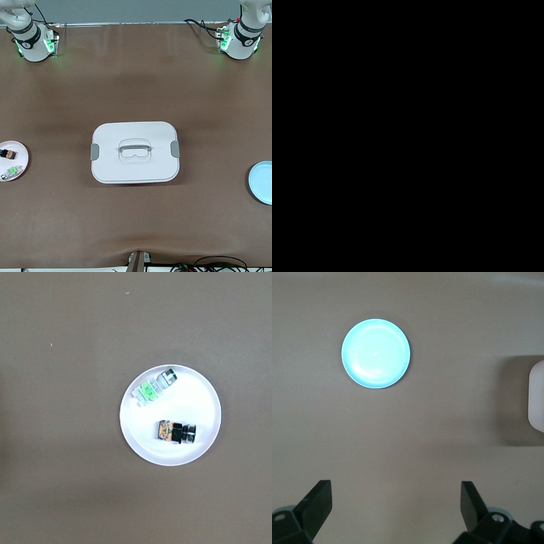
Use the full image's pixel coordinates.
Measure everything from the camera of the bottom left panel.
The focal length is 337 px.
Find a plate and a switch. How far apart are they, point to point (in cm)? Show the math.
Plate: at (196, 399), depth ≈ 61.9 cm
Switch: at (175, 432), depth ≈ 61.0 cm
Offset in the image plane ≈ 7.4 cm
Depth offset = 61.9 - 61.0 = 0.9 cm
Total distance = √(offset in the image plane² + depth offset²) = √(7.4² + 0.9²) = 7.5 cm
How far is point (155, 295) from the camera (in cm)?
59.8
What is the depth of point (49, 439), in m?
0.641
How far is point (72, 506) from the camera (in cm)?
65.9
